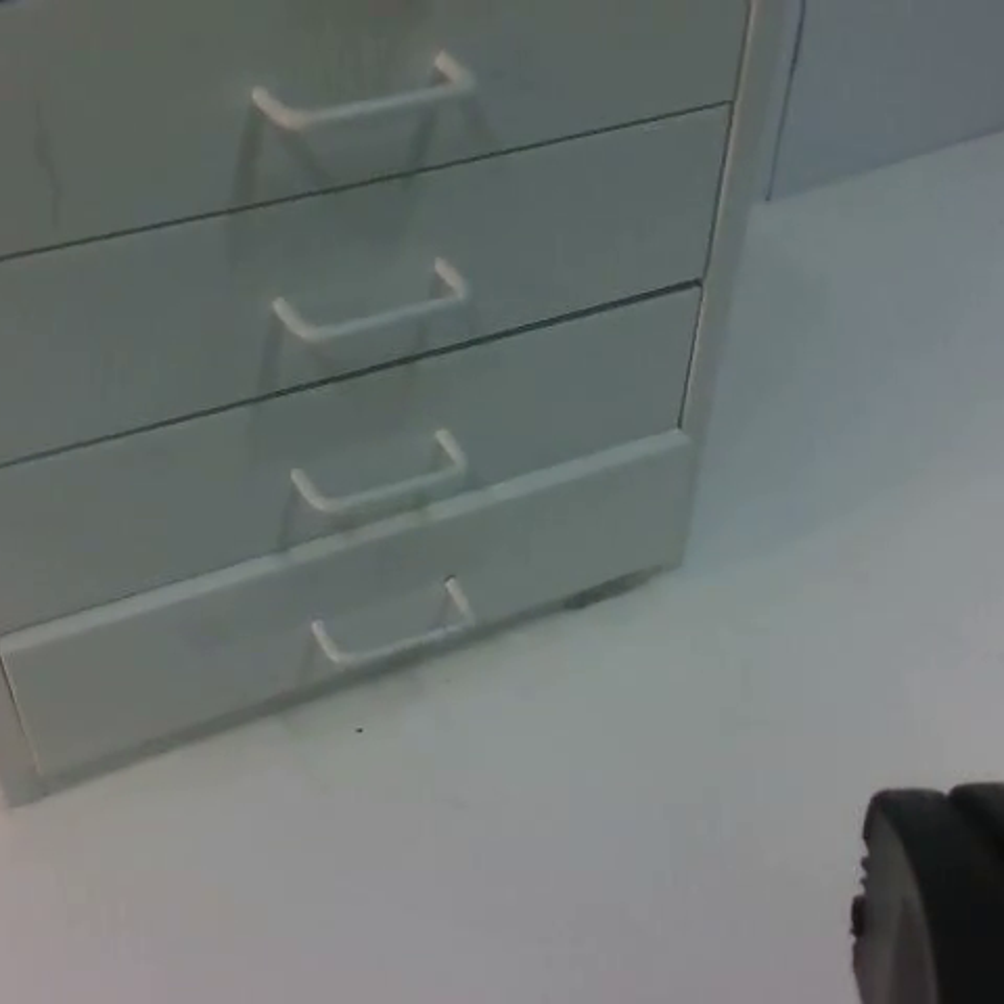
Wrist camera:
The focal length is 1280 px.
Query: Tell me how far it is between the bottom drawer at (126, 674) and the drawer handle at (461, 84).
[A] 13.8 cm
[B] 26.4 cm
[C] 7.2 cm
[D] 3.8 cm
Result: B
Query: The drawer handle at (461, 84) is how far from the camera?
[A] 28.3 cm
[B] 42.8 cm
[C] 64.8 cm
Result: B
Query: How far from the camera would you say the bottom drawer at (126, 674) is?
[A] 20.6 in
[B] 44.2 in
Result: A
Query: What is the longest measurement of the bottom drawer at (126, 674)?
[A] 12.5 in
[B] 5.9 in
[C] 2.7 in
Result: A
